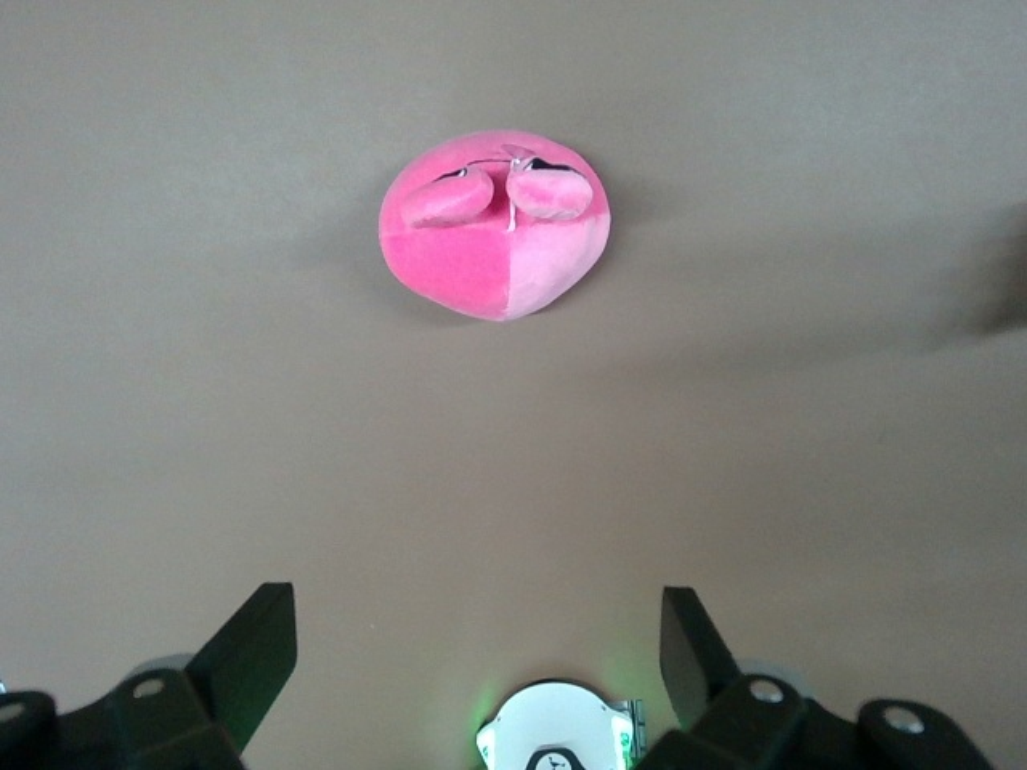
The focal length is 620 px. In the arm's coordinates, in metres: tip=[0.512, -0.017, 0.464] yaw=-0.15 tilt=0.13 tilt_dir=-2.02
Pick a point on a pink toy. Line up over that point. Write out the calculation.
Pink toy: pixel (493, 223)
Where the gripper would land: (525, 359)
Gap right in the image: about -0.015 m
Gap up in the image: about 0.119 m
Image right, in the arm's axes = (cos(yaw), sin(yaw)) = (cos(-0.15), sin(-0.15)) = (0.989, -0.149)
Image up, in the arm's axes = (-sin(yaw), cos(yaw)) = (0.149, 0.989)
Move = gap right * image right + gap up * image up = -0.015 * (0.989, -0.149) + 0.119 * (0.149, 0.989) = (0.003, 0.120) m
Target = tip + move = (0.512, -0.017) + (0.003, 0.120) = (0.515, 0.103) m
Distance to move = sqrt(0.003^2 + 0.120^2) = 0.120 m
Lined up before moving (within 0.02 m)? 0.120 >= 0.02, so no
